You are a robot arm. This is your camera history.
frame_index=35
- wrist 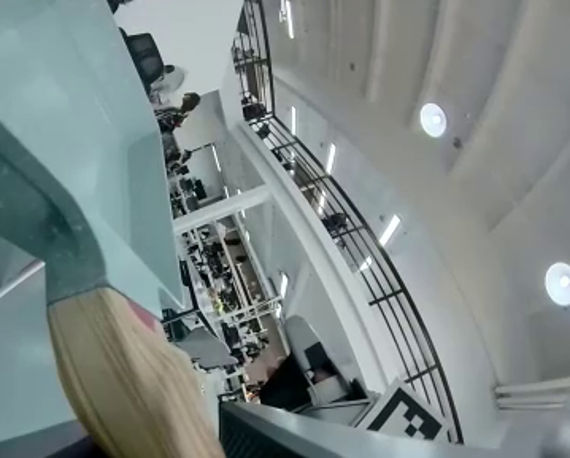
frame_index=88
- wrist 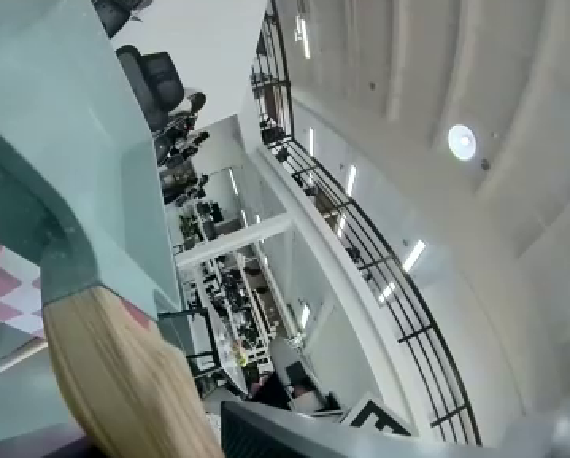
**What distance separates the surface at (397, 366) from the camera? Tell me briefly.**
Estimated at 3.15 metres.

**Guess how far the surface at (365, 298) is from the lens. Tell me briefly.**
3.75 metres or so.

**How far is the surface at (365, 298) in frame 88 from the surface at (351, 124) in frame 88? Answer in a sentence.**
I get 5.26 metres.

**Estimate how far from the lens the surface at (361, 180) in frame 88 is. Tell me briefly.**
Somewhere near 7.84 metres.

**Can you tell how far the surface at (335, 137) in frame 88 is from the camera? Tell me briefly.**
About 8.02 metres from the camera.

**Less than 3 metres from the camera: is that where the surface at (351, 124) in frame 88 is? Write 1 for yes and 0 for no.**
0

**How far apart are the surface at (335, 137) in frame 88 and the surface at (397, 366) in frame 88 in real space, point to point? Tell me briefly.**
Around 6.72 metres.

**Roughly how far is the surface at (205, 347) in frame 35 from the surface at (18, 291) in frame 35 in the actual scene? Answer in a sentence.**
That's roughly 1.45 metres.

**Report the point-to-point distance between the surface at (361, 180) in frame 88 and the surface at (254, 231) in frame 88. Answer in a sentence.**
I get 4.57 metres.

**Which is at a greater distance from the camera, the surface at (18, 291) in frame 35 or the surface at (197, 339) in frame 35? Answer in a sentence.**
The surface at (197, 339) in frame 35 lies farther out.

